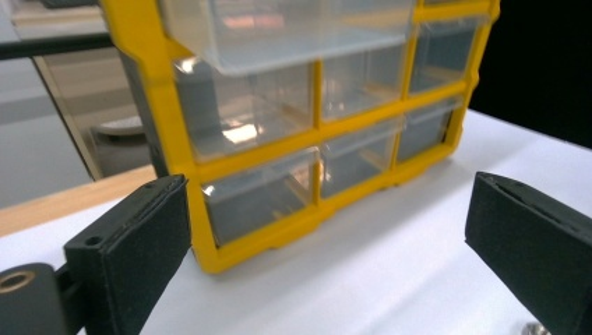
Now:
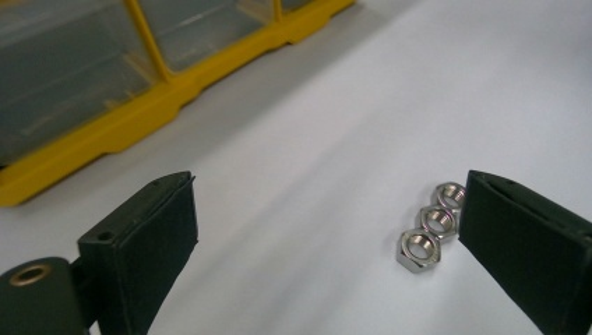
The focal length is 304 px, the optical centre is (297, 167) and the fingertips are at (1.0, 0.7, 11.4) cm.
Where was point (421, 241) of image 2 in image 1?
out of view
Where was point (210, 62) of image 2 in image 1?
[344, 194]
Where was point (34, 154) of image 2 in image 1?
[234, 241]
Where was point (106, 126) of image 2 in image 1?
[275, 230]
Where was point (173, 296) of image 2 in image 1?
out of view
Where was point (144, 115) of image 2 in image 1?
[298, 226]
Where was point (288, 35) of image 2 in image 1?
[396, 180]
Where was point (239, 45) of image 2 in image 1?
[363, 185]
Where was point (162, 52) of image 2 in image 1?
[319, 185]
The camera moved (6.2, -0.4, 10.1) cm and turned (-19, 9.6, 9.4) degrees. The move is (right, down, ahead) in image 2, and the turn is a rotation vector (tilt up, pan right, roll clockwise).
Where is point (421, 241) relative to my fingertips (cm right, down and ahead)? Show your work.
In image 1: out of view, so can't triangulate
Depth by eye ≈ 17.2 cm
Right of the camera = (x - centre x) · depth / focal length = (421 - 297) · 17.2 / 304 = 7.0 cm
Down from the camera = (y - centre y) · depth / focal length = (241 - 167) · 17.2 / 304 = 4.2 cm
Offset = (right, down, depth) - fingertips = (7.0, 4.2, 17.2) - (1.0, 0.7, 11.4) = (6.0, 3.5, 5.8) cm
Would the fingertips close on that exact spot? no
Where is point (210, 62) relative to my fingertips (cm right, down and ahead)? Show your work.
In image 1: (344, 194)
Lens distortion: small
With the camera's turn undone = (344, 194) rotated by (19, -9.6, -9.4) degrees = (288, 88)
Parallax in x = 288 - 210 = 78 px
Pixels from centre = 288 - 297 = -9 px
Depth = (focal length · move right - pixels from centre · move ahead) / parallax = (304 · 6.2 - (-9) · 10.1) / 78 = (1884.8 - (-90.9)) / 78 = 1975.7 / 78 = 25.3 cm
Right of the camera = (x - centre x) · depth / focal length = (210 - 297) · 25.3 / 304 = -7.2 cm
Down from the camera = (y - centre y) · depth / focal length = (62 - 167) · 25.3 / 304 = -8.7 cm
Offset = (right, down, depth) - fingertips = (-7.2, -8.7, 25.3) - (1.0, 0.7, 11.4) = (-8.2, -9.4, 13.9) cm
Would the fingertips close on that exact spot? no
